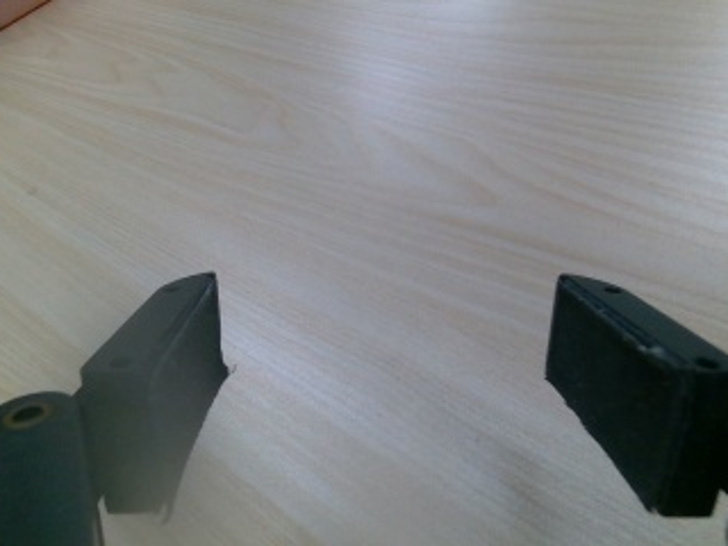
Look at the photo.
[request] What's the distance to the point at 426,494 from the camera position (cm)?
[reply] 13.4
[request] What's the camera's distance to the point at 469,399 (cm)?
[reply] 14.8
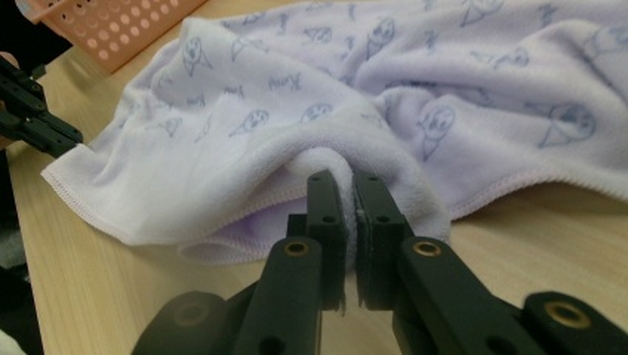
[request] What's the distance to the point at 182,14 from the camera position (cm)?
[reply] 40.3
[request] What's the camera's distance to the point at 619,175 (cm)?
[reply] 11.3
